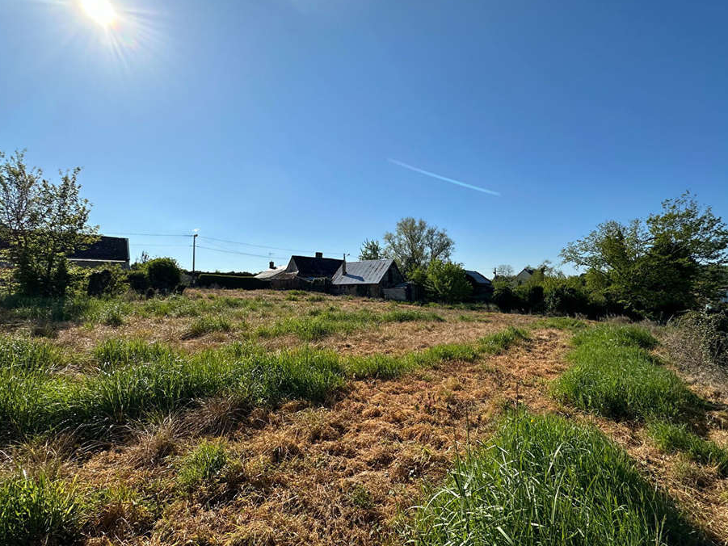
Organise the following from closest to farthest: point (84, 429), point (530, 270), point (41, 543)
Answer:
point (41, 543) < point (84, 429) < point (530, 270)

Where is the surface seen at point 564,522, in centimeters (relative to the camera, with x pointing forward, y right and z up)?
(145, 102, -129)

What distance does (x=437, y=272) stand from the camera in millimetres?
29137

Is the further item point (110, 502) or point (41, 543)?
point (110, 502)

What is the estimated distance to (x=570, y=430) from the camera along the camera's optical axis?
2.57 m

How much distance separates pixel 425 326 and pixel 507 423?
8.29 metres

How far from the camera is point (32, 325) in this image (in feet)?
21.0

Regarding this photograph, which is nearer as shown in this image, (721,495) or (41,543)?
(41,543)

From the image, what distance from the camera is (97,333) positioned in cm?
628

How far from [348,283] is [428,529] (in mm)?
34193

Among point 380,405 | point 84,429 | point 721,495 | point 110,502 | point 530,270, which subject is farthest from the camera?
point 530,270

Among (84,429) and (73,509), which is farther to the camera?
(84,429)

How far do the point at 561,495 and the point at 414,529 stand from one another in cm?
91

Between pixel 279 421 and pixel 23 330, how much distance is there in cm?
657

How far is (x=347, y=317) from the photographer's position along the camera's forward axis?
11626 mm

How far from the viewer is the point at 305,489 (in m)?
2.26

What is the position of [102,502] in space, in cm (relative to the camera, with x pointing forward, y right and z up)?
(192, -182, -161)

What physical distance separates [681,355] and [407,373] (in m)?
6.84

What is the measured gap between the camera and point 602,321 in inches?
669

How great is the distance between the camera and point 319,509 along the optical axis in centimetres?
207

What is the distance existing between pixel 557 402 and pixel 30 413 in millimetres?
6272

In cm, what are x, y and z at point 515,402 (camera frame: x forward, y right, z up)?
(409, 215, -188)

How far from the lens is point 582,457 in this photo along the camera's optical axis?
209 centimetres
